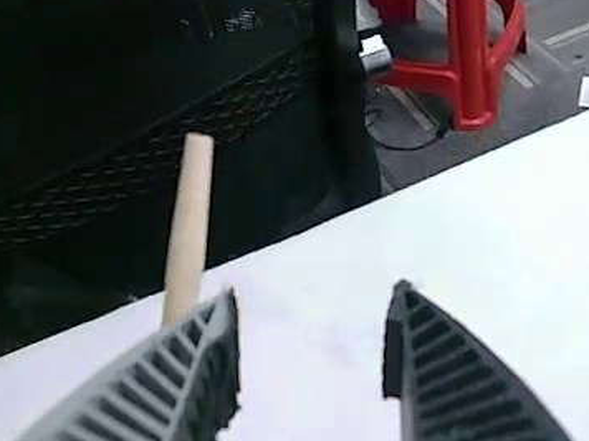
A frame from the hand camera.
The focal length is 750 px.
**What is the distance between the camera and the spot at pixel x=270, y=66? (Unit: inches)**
Looks like 25.3 in.

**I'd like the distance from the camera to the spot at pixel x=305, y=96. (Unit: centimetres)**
The camera is 68.7 cm from the spot at pixel x=305, y=96.

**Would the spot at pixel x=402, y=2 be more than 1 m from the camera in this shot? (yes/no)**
yes

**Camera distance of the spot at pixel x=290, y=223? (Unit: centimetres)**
Somewhere near 80.0 cm.

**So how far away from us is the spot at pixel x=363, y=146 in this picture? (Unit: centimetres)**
76.9 cm or so.

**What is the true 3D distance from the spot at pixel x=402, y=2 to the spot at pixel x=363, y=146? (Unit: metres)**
Around 1.035 m, point to point.

